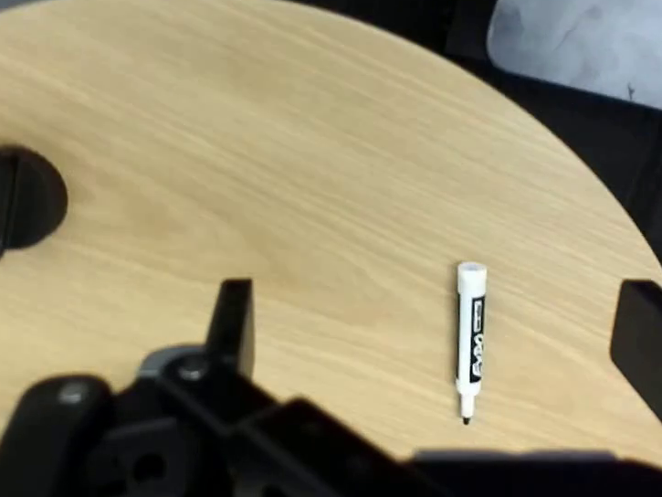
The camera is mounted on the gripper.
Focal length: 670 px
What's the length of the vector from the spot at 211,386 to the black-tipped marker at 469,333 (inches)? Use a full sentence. Measured in 3D, the distance from the spot at 211,386 to the black-tipped marker at 469,333 is 13.8 in.
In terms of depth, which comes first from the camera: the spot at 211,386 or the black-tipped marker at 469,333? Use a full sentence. Of the spot at 211,386 and the black-tipped marker at 469,333, the lower depth value goes to the spot at 211,386.
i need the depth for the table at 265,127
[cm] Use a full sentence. Seen from the camera, the table at 265,127 lies at a depth of 42.2 cm.
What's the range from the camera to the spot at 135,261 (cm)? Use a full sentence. From the lens, the spot at 135,261 is about 45.5 cm away.
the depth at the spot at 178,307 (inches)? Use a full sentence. From the viewpoint of this photo, the spot at 178,307 is 18.3 in away.
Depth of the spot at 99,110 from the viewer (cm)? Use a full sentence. From the viewpoint of this photo, the spot at 99,110 is 42.2 cm away.
